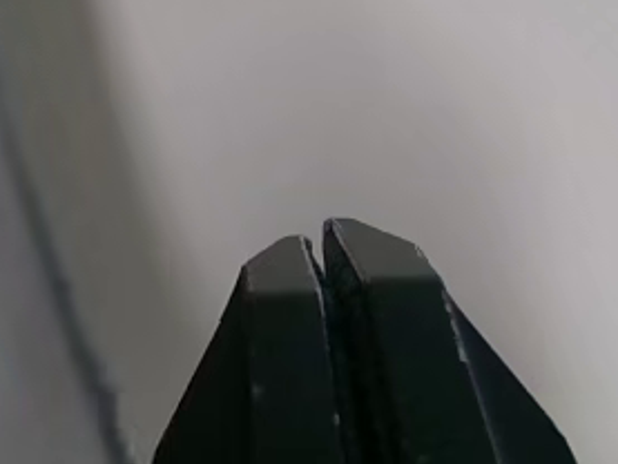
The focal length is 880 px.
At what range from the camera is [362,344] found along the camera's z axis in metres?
0.07

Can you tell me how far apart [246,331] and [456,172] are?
108mm

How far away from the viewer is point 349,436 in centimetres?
7.0

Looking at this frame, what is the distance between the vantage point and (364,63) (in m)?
0.17

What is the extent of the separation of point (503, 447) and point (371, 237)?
0.03m

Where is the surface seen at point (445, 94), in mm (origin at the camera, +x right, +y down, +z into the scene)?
(27, -28, 180)

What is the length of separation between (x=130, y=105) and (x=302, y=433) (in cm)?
9.5

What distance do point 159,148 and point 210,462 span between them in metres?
0.09

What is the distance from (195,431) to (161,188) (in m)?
0.08

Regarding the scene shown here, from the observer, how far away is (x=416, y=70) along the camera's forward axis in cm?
18.0

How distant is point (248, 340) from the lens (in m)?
0.07

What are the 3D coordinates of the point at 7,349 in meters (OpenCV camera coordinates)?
(-0.043, 0.017, 0.122)

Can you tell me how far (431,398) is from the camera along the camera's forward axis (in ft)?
0.22

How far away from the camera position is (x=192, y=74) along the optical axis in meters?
0.16

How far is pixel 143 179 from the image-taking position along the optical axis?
143 millimetres

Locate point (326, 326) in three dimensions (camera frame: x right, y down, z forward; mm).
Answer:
(1, 8, 75)

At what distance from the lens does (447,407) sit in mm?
66
